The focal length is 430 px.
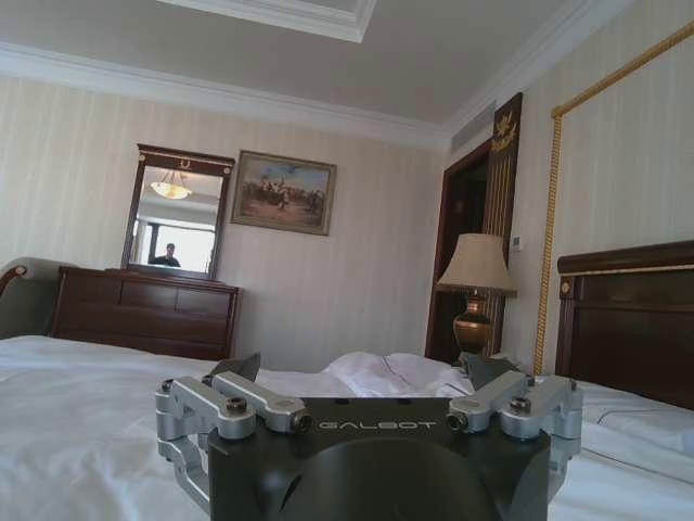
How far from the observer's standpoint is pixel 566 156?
2075mm

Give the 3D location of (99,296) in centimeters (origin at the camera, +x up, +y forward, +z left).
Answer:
(-22.4, 278.6, 160.5)

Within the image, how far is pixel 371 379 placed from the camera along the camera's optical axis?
1213mm

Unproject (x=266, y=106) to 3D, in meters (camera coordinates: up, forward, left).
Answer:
(1.301, 3.528, 0.633)

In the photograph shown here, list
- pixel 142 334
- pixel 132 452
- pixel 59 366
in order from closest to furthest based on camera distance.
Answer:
pixel 132 452
pixel 59 366
pixel 142 334

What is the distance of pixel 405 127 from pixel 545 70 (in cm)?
146.7

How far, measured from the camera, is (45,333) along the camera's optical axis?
9.976 ft

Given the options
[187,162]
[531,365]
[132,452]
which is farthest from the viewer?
[187,162]

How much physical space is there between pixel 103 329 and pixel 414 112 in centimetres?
286.4

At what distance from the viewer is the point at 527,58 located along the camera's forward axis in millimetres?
2513

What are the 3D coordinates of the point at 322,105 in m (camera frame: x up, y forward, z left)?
(1.323, 3.566, 0.165)

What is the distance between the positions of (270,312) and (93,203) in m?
1.61

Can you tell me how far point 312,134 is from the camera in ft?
11.73

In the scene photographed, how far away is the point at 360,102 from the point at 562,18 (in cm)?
162.1

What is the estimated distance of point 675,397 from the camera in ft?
4.32

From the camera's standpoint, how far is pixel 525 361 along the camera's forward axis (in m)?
2.16

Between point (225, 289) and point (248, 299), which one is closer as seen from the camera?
point (225, 289)

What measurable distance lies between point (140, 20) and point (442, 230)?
262.8 centimetres

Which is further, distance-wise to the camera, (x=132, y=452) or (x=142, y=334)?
(x=142, y=334)

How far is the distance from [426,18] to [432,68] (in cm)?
50.8

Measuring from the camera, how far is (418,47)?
2.65 m

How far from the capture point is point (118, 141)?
3.33 m

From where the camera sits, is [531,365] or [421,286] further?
[421,286]
